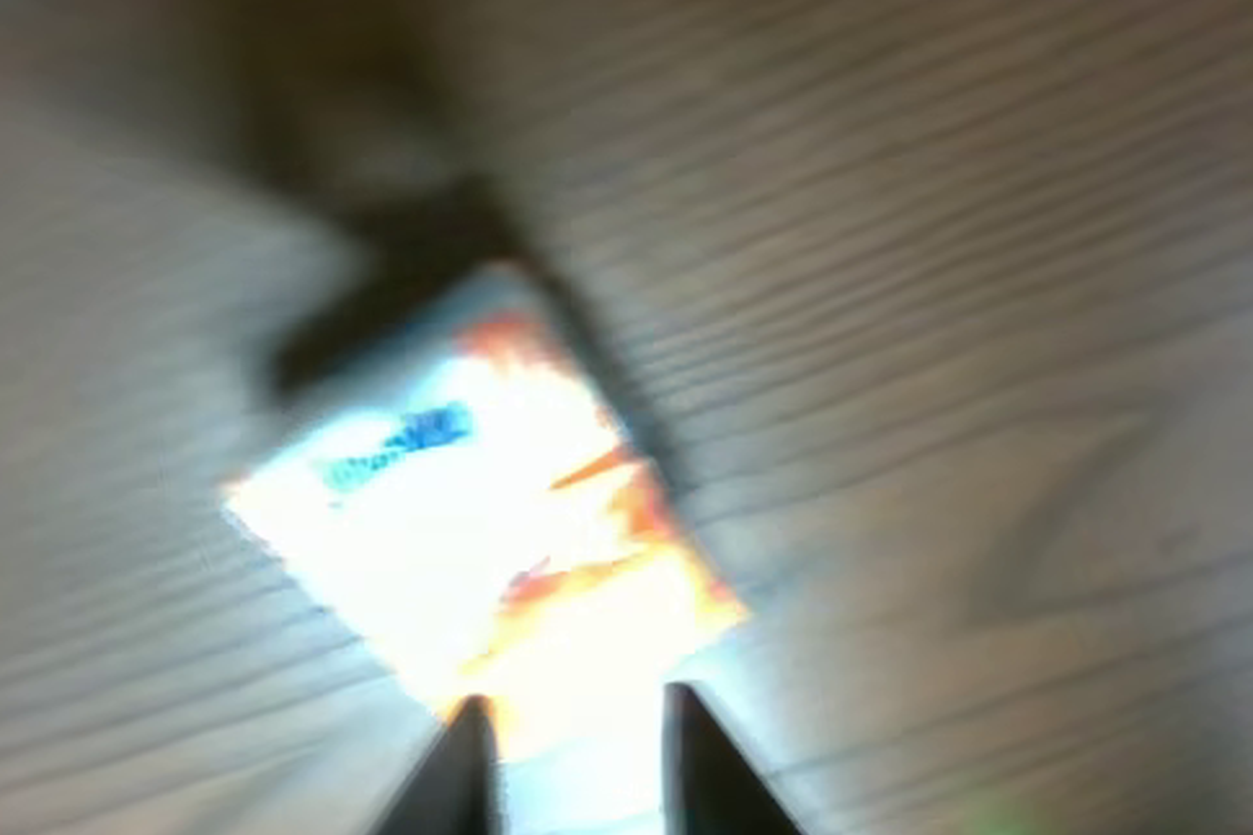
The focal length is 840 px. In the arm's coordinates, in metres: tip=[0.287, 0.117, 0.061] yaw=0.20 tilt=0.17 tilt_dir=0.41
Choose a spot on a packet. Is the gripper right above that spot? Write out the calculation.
Packet: pixel (453, 500)
Spot straight below the gripper: (519, 565)
Error right in the picture ≈ -0.010 m
Error up in the picture ≈ 0.012 m
Picture right, in the arm's axes = (cos(yaw), sin(yaw)) = (cos(0.20), sin(0.20)) = (0.980, 0.199)
Picture up, in the arm's axes = (-sin(yaw), cos(yaw)) = (-0.199, 0.980)
Move = error right × picture right + error up × picture up = -0.010 × (0.980, 0.199) + 0.012 × (-0.199, 0.980) = (-0.012, 0.010) m
Goal = tip + move = (0.287, 0.117) + (-0.012, 0.010) = (0.275, 0.127) m
Length of the move = √((-0.012)² + 0.010²) = 0.016 m
Lined up (within 0.02 m)? 0.016 < 0.02, so yes
